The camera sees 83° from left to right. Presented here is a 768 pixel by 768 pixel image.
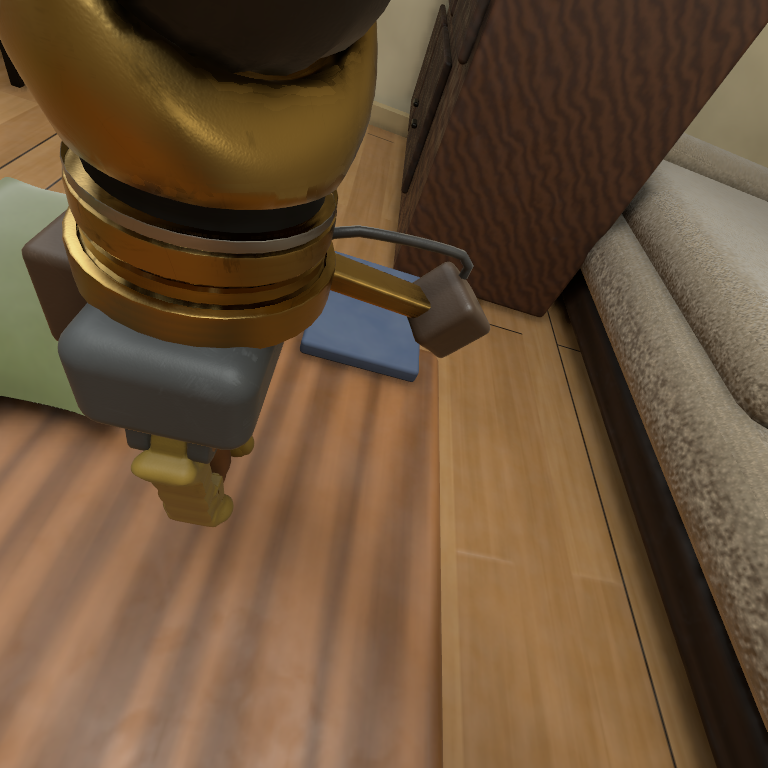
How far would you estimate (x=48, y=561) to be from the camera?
279mm

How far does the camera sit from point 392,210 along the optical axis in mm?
1672

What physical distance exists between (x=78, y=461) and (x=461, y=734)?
0.69 metres

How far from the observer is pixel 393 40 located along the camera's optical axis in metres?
2.03

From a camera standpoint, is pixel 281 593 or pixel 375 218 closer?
pixel 281 593

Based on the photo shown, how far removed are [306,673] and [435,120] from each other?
144.7 cm

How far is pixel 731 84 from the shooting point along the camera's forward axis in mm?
2053

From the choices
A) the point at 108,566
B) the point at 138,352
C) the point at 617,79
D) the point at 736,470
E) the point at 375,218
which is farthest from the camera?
the point at 375,218

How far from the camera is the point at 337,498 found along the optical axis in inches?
14.43

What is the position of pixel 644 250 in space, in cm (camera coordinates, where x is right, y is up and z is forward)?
(67.7, 34.7, 112.0)

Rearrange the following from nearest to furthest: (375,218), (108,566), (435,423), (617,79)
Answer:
1. (108,566)
2. (435,423)
3. (617,79)
4. (375,218)

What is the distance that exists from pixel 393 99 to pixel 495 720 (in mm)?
2506

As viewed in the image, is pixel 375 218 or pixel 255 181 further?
pixel 375 218

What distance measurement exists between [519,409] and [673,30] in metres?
0.89

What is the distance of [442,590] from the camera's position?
0.80 m

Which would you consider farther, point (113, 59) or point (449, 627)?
point (449, 627)

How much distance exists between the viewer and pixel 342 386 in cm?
44.6

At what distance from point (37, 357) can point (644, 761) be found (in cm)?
103.3

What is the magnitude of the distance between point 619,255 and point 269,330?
1.29m

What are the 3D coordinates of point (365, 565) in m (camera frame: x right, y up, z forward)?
(-0.015, -0.142, 0.338)

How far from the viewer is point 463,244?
130.5cm

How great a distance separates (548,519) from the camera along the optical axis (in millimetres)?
974

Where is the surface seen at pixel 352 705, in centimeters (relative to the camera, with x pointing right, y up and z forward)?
(-2.0, -20.8, 27.9)
